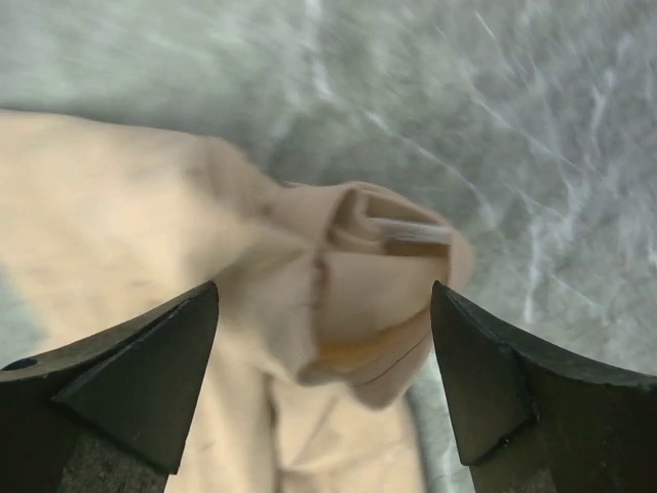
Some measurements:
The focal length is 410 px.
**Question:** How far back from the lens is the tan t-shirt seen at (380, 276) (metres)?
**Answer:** It's about 0.174 m away.

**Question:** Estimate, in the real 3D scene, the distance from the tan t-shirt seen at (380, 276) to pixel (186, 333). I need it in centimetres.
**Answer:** The distance is about 8.5 cm.

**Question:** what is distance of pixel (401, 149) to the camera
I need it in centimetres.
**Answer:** I'd say 20.0 cm.

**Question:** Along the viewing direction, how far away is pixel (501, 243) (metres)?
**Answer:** 0.204 m, roughly.

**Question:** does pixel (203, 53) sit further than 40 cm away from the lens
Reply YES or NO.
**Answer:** NO.

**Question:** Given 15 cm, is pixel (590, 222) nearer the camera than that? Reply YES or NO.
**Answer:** NO.

